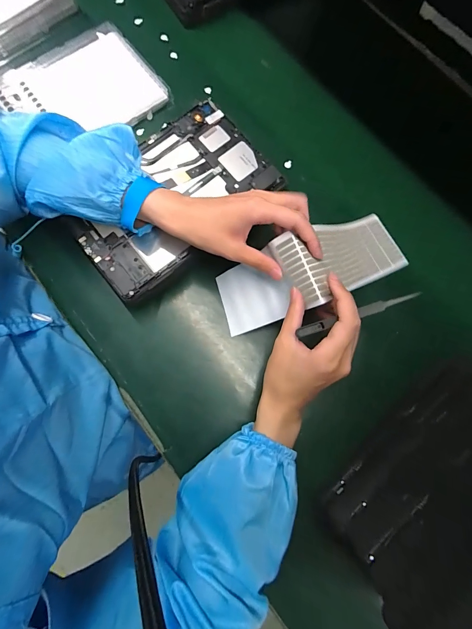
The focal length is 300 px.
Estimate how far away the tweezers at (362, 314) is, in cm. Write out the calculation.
Edges: (296, 334), (419, 292)
Physical size across the line of sight ≈ 12.1 cm
Size in pixels = √((419 - 296)² + (334 - 292)²) = 130 px
Distance from the camera = focal length · physical size / size in pixels = 300 · 12.1 / 130 = 27.9 cm
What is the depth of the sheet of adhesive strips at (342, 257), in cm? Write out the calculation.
Edges: (284, 278), (387, 231)
Physical size across the line of sight ≈ 13.9 cm
Size in pixels = √((387 - 284)² + (278 - 231)²) = 113 px
Distance from the camera = focal length · physical size / size in pixels = 300 · 13.9 / 113 = 36.9 cm
